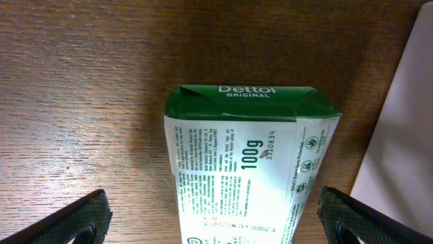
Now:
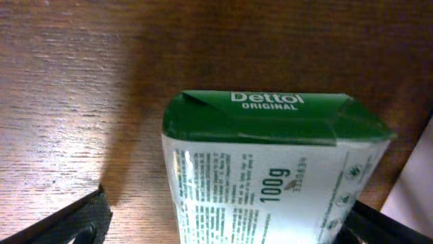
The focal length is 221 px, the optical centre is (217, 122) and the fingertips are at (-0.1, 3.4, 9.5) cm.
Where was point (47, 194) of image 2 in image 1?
[61, 179]
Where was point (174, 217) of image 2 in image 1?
[174, 192]
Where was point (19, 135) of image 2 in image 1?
[41, 126]
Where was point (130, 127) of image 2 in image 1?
[136, 117]
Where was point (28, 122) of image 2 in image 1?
[49, 114]
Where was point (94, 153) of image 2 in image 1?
[104, 141]
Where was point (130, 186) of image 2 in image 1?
[135, 171]
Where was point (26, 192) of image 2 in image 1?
[43, 178]
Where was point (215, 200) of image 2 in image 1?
[206, 169]
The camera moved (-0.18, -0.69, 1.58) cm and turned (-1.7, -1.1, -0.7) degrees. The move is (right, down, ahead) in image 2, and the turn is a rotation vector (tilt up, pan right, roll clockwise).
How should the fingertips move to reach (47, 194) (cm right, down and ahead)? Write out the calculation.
Match in image 1: (61, 179)
Lens distortion: small
With the camera's turn undone = (61, 179) rotated by (1.7, 1.1, 0.7) degrees = (68, 170)
Parallax in y = 170 - 194 = -24 px
Pixels from centre = 170 - 122 = 48 px
Depth = (focal length * move down - pixels from centre * move ahead) / parallax = (221 * (-0.69) - 48 * 1.58) / (-24) = (-152.49 - 75.84) / (-24) = -228.33 / (-24) = 9.5 cm
Right of the camera = (x - centre x) * depth / focal length = (47 - 217) * 9.5 / 221 = -7.3 cm
Down from the camera = (y - centre y) * depth / focal length = (194 - 122) * 9.5 / 221 = 3.1 cm
Offset = (right, down, depth) - fingertips = (-7.3, 3.1, 9.5) - (-0.1, 3.4, 9.5) = (-7.2, -0.3, 0.0) cm
Between the fingers? no
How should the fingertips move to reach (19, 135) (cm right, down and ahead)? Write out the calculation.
Match in image 1: (41, 126)
Lens distortion: small
With the camera's turn undone = (41, 126) rotated by (1.7, 1.1, 0.7) degrees = (48, 117)
Parallax in x = 48 - 19 = 29 px
Pixels from centre = 48 - 217 = -169 px
Depth = (focal length * move right - pixels from centre * move ahead) / parallax = (221 * (-0.18) - (-169) * 1.58) / 29 = (-39.78 - (-267.02)) / 29 = 227.24 / 29 = 7.8 cm
Right of the camera = (x - centre x) * depth / focal length = (19 - 217) * 7.8 / 221 = -7.0 cm
Down from the camera = (y - centre y) * depth / focal length = (135 - 122) * 7.8 / 221 = 0.5 cm
Offset = (right, down, depth) - fingertips = (-7.0, 0.5, 7.8) - (-0.1, 3.4, 9.5) = (-6.9, -2.9, -1.7) cm
Between the fingers? no
